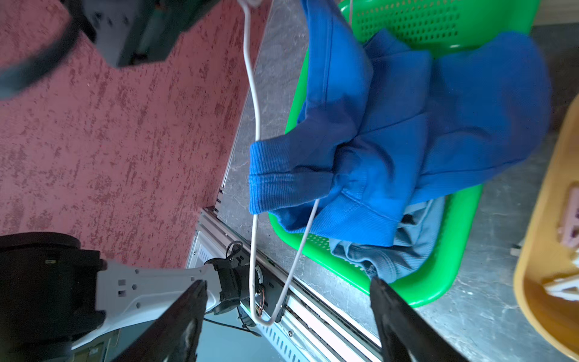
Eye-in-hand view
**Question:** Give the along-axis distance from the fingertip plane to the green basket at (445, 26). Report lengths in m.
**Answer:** Around 0.284 m.

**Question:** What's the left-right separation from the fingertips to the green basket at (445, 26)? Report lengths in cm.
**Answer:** Right: 22.3 cm.

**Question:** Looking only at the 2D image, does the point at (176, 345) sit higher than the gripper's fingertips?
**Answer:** No.

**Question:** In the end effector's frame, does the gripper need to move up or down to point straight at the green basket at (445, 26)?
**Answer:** Up.

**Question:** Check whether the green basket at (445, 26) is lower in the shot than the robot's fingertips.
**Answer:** No.

